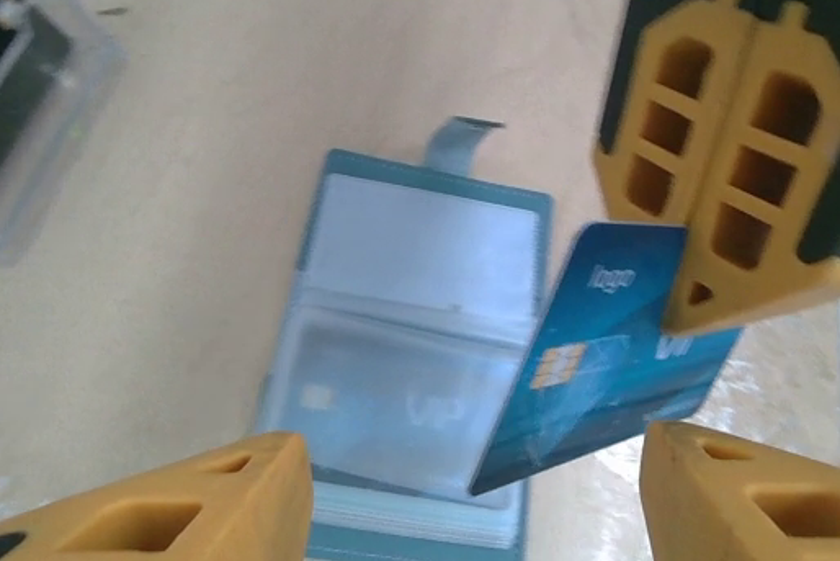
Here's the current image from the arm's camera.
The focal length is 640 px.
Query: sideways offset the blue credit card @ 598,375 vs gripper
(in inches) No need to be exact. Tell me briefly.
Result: About 1 inch to the right.
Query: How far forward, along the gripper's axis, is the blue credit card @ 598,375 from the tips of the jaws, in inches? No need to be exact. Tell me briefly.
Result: Around 1 inch forward.
